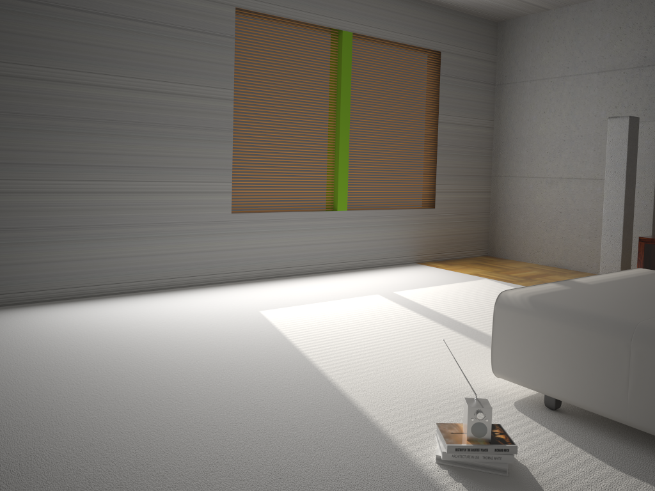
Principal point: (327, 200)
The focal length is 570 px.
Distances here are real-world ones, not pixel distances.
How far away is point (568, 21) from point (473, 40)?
113 centimetres

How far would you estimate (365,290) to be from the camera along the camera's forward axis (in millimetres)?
5234

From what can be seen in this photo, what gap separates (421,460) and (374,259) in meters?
4.34

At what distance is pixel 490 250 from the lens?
7.68 m

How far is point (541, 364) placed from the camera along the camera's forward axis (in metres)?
2.61

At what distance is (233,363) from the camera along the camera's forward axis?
3185 mm

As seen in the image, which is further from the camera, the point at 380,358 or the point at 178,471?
the point at 380,358

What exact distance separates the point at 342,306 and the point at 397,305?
18.5 inches

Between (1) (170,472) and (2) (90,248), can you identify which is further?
(2) (90,248)

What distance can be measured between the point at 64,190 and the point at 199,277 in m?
1.41

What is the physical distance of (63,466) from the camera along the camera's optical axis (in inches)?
80.9

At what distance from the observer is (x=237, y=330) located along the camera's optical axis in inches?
151

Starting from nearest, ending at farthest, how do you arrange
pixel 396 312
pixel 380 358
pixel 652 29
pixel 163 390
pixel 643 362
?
pixel 643 362
pixel 163 390
pixel 380 358
pixel 396 312
pixel 652 29

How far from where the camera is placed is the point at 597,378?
2.40 metres

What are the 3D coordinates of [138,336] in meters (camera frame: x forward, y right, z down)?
(3.63, -1.21, 0.88)

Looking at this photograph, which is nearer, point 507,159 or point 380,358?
point 380,358

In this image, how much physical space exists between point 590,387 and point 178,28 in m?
4.21

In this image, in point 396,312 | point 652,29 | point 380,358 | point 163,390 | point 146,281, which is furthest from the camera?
point 652,29

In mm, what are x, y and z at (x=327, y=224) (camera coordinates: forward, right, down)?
(6061, 3, 255)

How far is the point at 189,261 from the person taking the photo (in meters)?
5.15

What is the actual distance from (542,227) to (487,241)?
85 cm

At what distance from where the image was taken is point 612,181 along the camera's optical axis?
5383 mm

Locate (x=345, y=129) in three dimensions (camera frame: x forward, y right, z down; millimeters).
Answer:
(6129, 198, -768)
